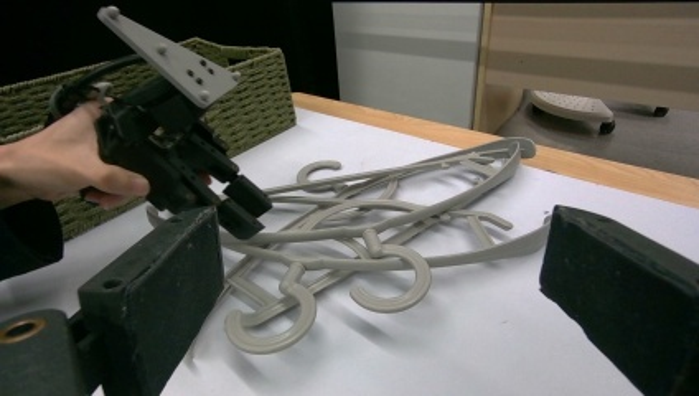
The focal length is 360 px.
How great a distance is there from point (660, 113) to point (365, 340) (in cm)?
215.2

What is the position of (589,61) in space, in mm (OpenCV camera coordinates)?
(809, -457, 1196)

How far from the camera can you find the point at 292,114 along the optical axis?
1.891ft

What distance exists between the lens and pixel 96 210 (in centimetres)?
40.6

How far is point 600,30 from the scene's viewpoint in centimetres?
113.5

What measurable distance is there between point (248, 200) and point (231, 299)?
86mm

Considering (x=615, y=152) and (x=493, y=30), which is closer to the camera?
(x=493, y=30)

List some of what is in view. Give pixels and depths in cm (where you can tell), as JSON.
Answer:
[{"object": "hangers", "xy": [388, 223]}, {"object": "basket", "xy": [246, 91], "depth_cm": 50.4}]

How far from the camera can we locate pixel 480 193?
0.377 metres

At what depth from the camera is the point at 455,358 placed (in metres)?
0.241

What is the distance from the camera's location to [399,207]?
0.366 metres

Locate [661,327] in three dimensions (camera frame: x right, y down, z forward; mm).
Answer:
(58, 24, 66)

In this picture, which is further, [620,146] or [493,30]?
[620,146]

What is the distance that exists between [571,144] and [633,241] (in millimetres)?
1798

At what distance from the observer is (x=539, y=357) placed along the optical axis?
23.5 centimetres

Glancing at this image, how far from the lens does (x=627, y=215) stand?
0.335m

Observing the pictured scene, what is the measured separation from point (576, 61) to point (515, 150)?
3.516ft

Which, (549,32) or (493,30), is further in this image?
(493,30)
